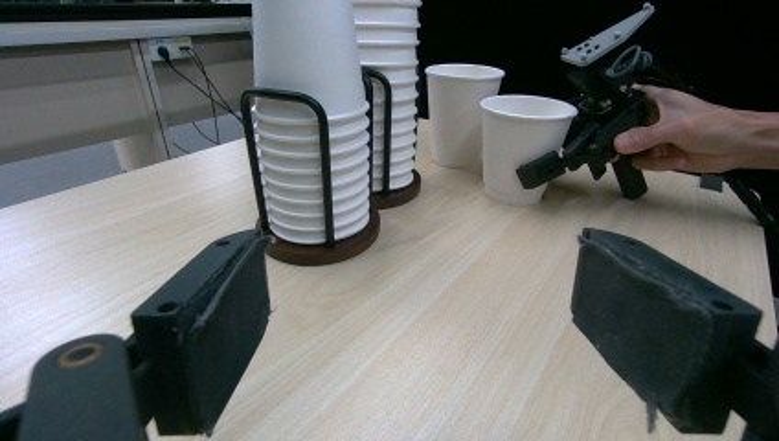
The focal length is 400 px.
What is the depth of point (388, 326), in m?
0.251
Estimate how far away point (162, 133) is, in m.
1.388
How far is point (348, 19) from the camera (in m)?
0.254
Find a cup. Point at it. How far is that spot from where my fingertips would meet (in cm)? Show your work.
Where the fingertips would meet: pixel (425, 242), depth ≈ 11.2 cm
Cup: pixel (462, 83), depth ≈ 41.0 cm
Forward = object depth - fingertip depth = 41.0 - 11.2 = 29.8 cm
Right of the fingertips ≈ 6.6 cm
Down from the fingertips ≈ -14.6 cm
Total distance = sqrt(forward^2 + right^2 + down^2) = sqrt(29.8^2 + 6.6^2 + (-14.6)^2) = 33.8 cm
